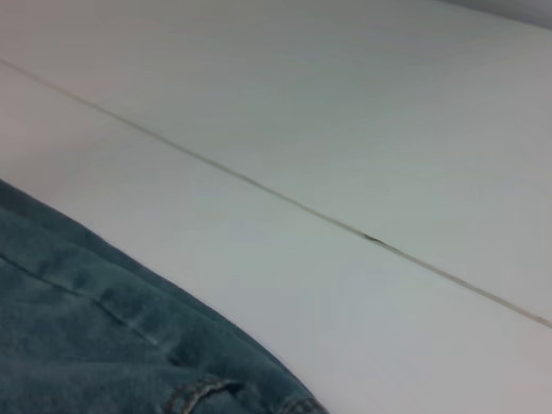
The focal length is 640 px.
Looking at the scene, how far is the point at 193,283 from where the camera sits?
0.375 meters

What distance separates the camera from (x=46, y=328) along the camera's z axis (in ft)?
1.090

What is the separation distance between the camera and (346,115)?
1.908ft

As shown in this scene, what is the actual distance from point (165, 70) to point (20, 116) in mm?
153

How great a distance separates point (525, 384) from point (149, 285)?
0.201m

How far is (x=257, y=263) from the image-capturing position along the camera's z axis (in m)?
0.394

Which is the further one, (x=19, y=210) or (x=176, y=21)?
(x=176, y=21)

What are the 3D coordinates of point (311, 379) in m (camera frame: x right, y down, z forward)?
(0.018, 0.086, 0.320)

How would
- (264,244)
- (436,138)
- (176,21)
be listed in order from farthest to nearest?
(176,21) → (436,138) → (264,244)

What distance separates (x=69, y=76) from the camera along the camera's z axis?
1.990ft

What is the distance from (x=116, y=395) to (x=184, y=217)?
175mm

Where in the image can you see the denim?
(86, 363)

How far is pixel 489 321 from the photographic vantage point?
36.4 cm

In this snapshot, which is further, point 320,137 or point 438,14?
point 438,14

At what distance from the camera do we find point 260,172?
48.6 centimetres

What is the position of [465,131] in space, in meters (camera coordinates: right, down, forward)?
(0.170, -0.068, 0.570)

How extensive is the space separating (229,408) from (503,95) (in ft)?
1.624

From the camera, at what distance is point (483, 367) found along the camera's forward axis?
33.4 cm
